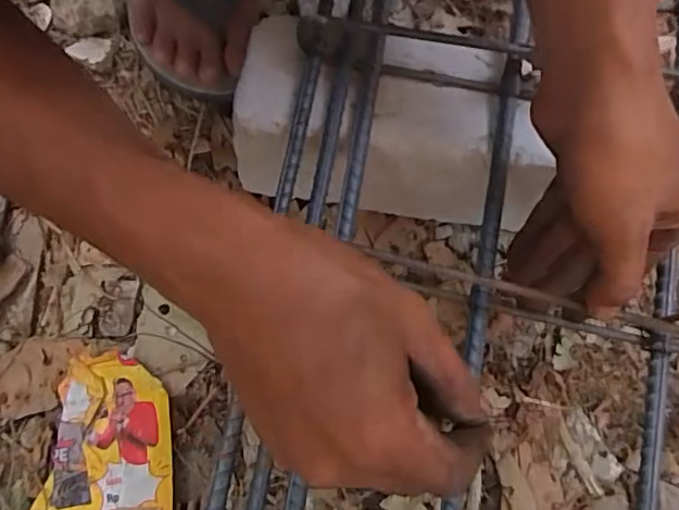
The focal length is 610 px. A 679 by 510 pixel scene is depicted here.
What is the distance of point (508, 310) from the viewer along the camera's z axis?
1.276ft

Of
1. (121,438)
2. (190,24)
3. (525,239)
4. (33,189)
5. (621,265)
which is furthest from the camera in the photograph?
(190,24)

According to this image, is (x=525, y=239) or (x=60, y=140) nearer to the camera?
(x=60, y=140)

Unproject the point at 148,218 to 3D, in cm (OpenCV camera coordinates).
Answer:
(-7.4, -1.4, 23.4)

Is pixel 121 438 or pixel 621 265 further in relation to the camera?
pixel 121 438

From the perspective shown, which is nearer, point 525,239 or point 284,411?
point 284,411

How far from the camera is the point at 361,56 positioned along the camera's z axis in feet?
1.37

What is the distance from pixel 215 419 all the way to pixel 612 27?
14.36 inches

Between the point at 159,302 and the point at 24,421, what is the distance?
136 millimetres

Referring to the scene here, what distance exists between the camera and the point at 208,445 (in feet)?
1.52

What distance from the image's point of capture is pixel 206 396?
1.537 feet

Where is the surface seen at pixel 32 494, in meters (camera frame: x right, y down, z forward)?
(-0.230, 0.178, 0.434)

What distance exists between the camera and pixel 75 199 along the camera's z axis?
0.23m

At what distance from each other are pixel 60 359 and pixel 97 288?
6.2 centimetres

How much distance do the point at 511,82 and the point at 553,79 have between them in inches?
4.23

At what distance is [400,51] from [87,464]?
0.37 metres

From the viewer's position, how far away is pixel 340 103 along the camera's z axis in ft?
1.35

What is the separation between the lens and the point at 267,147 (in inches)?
16.61

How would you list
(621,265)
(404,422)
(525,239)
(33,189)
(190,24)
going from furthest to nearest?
(190,24), (525,239), (621,265), (33,189), (404,422)

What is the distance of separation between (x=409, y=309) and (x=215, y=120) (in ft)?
1.09

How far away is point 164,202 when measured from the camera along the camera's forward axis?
9.25 inches

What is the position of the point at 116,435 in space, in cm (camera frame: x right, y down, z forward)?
(-16.4, 13.3, 43.6)

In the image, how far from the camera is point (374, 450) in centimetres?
21.0
